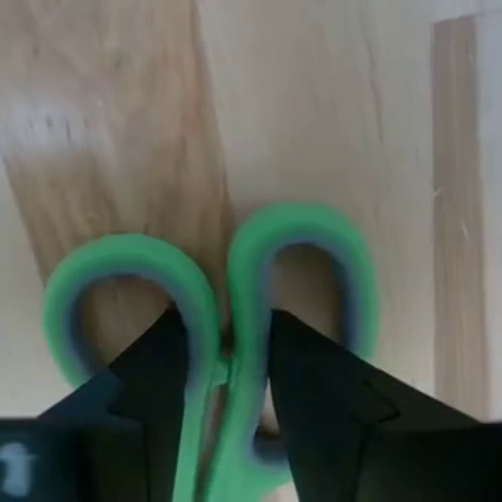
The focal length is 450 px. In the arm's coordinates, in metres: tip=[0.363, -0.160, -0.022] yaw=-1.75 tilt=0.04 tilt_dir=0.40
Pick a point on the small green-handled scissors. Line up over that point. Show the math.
Small green-handled scissors: pixel (247, 314)
Where the gripper would land: (232, 334)
Gap right in the image: about 0.001 m
Gap up in the image: about 0.015 m
Image right, in the arm's axes = (cos(yaw), sin(yaw)) = (cos(-1.75), sin(-1.75)) = (-0.178, -0.984)
Image up, in the arm's axes = (-sin(yaw), cos(yaw)) = (0.984, -0.178)
Move = gap right * image right + gap up * image up = 0.001 * (-0.178, -0.984) + 0.015 * (0.984, -0.178) = (0.015, -0.004) m
Target = tip + move = (0.363, -0.160) + (0.015, -0.004) = (0.378, -0.164) m
Length of the move = sqrt(0.015^2 + (-0.004)^2) = 0.016 m
Lined up before moving (within 0.02 m)? 0.016 < 0.02, so yes
